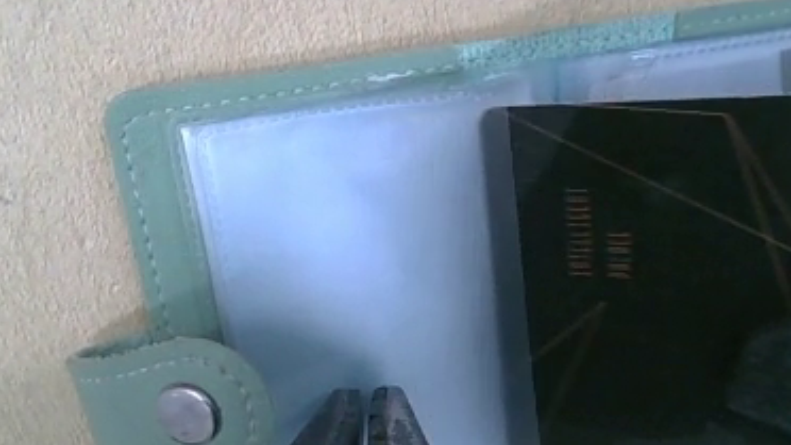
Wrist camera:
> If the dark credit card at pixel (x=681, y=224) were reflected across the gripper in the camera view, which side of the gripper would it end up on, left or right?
left
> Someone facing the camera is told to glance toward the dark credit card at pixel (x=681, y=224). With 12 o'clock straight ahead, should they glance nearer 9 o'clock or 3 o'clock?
9 o'clock
